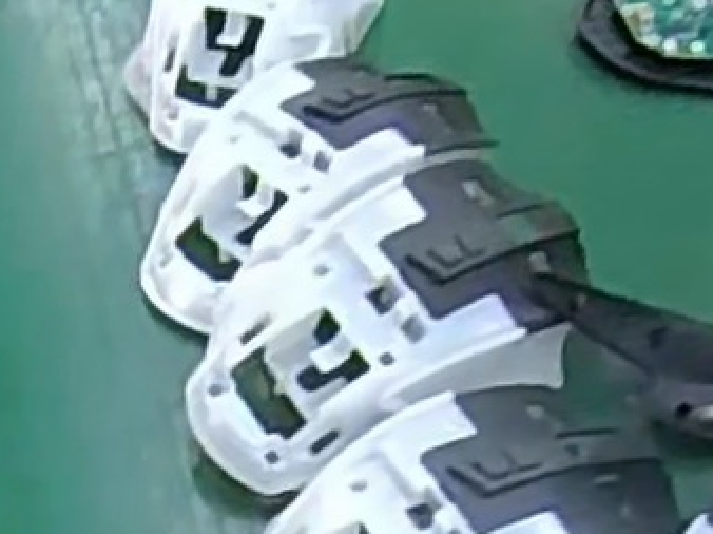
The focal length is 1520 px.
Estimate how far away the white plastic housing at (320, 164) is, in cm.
44.4
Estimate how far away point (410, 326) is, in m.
0.376
